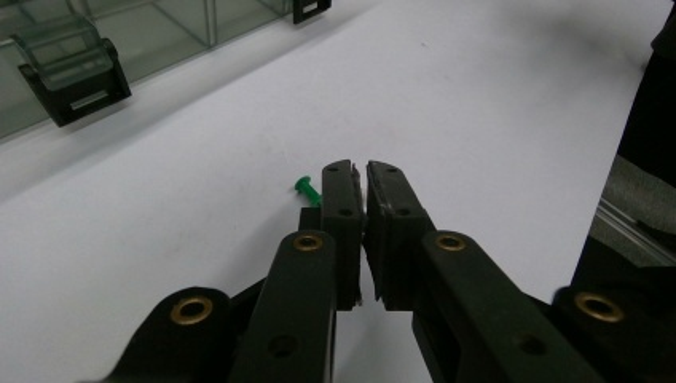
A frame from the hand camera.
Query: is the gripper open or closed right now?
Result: It's nearly closed, with just a narrow gap between the fingertips.
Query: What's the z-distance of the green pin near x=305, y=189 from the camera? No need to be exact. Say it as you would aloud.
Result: Thirteen centimetres.
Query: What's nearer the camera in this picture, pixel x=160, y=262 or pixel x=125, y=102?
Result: Pixel x=160, y=262.
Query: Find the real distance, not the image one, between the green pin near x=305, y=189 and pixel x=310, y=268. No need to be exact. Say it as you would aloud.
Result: Six centimetres.
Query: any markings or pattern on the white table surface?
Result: It's mostly plain white with no printed pattern.
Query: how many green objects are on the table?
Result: There is one green object.
